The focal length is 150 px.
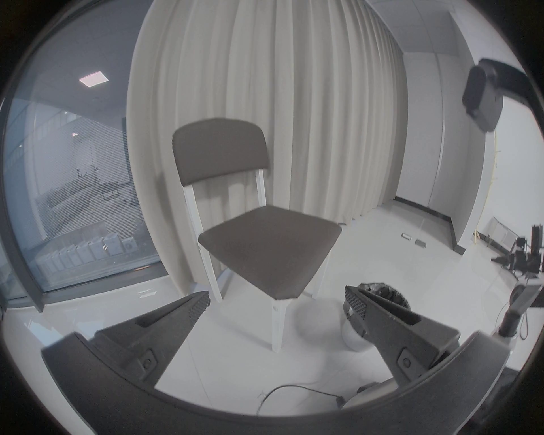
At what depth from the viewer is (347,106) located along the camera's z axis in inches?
32.68

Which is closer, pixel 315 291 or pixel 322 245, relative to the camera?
pixel 322 245

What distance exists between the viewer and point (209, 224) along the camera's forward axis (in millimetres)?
708

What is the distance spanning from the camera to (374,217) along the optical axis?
1589 millimetres

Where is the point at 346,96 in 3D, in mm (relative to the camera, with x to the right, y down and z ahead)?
(548, -886, 799)

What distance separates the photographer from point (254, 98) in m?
0.567

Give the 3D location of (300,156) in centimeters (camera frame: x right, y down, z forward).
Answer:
(16.4, -35.5, 79.4)

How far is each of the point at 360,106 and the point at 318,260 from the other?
132.7 centimetres

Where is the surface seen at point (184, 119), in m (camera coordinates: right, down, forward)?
(-0.329, -0.373, 0.437)

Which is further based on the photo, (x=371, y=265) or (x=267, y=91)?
(x=371, y=265)

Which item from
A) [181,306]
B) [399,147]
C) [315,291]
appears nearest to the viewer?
[181,306]

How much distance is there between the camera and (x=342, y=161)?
102.1cm

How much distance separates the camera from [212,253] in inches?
16.15

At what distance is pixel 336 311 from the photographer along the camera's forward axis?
62.2 cm

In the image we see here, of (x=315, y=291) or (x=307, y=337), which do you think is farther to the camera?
(x=315, y=291)

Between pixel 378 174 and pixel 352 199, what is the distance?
0.668 m

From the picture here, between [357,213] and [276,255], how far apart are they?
4.744 feet

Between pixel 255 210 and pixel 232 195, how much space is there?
144mm

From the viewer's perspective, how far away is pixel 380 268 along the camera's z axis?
33.56 inches

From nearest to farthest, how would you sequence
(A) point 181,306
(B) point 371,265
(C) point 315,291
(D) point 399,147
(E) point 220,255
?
(A) point 181,306 < (E) point 220,255 < (C) point 315,291 < (B) point 371,265 < (D) point 399,147

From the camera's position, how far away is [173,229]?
1.942 ft

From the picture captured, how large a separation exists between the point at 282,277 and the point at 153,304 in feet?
2.634

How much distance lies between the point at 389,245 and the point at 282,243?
1.218 m
